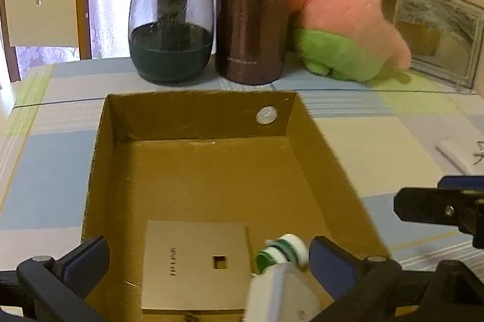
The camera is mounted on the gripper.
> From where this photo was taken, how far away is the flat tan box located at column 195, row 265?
Roughly 0.271 metres.
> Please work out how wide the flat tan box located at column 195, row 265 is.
Approximately 0.087 metres.
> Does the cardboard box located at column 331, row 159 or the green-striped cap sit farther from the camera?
The farther one is the cardboard box.
